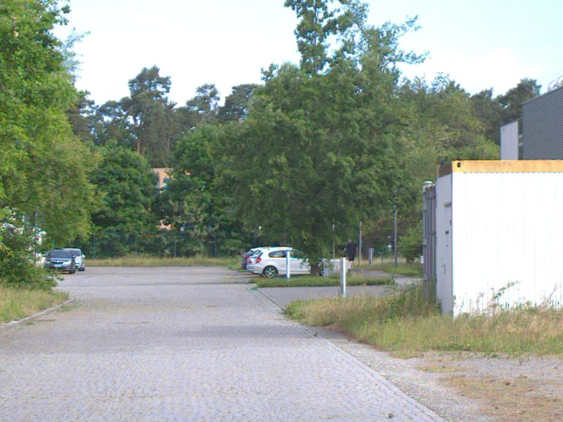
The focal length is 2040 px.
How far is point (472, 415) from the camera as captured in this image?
17.8 m

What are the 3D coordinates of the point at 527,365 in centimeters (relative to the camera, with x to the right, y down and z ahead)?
(296, 185, 2464)

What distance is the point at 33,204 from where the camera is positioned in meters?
61.7

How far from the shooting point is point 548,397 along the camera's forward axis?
20.0 metres

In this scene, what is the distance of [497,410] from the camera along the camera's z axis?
60.9 feet

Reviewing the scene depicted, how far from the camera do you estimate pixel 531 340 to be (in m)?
28.9

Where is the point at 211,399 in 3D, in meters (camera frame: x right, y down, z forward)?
(-0.68, 1.82, 19.75)

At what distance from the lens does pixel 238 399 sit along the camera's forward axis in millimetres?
19726

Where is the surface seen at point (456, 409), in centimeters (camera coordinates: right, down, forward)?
(159, 179, 1850)

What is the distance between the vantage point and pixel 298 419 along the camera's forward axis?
17518 millimetres

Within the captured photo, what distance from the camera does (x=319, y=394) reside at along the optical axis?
20.6 m

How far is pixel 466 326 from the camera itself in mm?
30183
